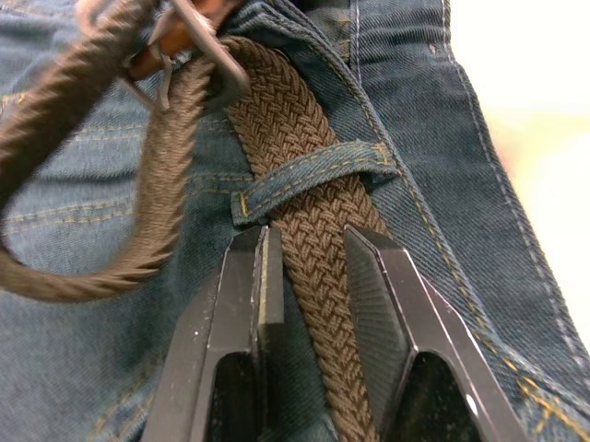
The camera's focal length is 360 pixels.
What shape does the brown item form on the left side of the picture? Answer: A curved, U-like loop
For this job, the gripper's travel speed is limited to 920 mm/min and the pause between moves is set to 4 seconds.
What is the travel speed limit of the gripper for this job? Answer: The travel speed limit is 920 mm/min.
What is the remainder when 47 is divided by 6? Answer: Five
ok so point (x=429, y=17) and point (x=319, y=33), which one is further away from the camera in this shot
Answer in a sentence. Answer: My answer is point (x=429, y=17).
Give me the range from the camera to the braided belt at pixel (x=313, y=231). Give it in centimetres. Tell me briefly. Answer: Around 9.9 centimetres.
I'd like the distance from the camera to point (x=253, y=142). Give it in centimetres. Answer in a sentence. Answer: Its depth is about 11.2 centimetres.
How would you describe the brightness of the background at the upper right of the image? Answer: The background there is very bright and almost white.
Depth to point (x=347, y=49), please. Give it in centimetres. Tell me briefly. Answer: Around 13.7 centimetres.
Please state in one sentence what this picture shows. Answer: The picture shows a brown braided belt with a metal buckle threaded through a loop on a blue denim garment, with two dark gripper fingers in the foreground.
